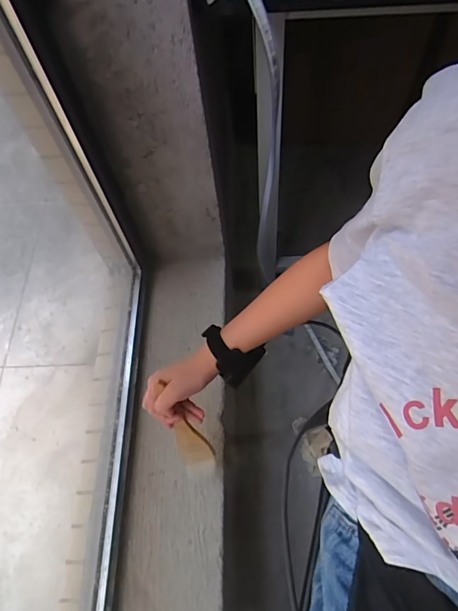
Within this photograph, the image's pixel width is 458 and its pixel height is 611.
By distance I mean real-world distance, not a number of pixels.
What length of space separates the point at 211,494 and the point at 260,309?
0.318 metres

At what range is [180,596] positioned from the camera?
1.813ft

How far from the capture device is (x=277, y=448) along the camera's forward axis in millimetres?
899

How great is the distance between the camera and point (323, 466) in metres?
0.436

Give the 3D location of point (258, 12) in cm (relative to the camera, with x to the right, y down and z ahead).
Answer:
(3.4, -32.1, 47.3)

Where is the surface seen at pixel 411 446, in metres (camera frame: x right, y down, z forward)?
(0.109, 0.085, 0.236)

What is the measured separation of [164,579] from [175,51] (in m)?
0.686

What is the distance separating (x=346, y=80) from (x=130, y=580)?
0.970m

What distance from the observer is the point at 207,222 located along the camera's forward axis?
29.66 inches

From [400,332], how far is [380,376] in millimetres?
30

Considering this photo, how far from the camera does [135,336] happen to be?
73.4cm

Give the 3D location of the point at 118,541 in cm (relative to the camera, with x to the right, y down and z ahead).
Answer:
(-16.1, 34.6, 58.7)

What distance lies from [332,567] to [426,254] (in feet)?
0.940

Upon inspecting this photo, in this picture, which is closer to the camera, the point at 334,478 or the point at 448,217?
the point at 448,217

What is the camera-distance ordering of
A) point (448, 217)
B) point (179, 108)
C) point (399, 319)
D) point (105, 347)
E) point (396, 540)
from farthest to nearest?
point (105, 347) → point (179, 108) → point (396, 540) → point (399, 319) → point (448, 217)

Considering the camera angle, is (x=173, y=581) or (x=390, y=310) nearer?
(x=390, y=310)

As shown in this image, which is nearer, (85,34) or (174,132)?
(85,34)

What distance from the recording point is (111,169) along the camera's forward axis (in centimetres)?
64.6

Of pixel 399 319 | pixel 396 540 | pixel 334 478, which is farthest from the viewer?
pixel 334 478

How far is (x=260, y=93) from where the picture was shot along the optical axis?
58.5 centimetres

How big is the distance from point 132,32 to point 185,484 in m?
0.598

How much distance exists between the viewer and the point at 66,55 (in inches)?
19.61

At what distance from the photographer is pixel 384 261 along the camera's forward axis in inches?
10.53
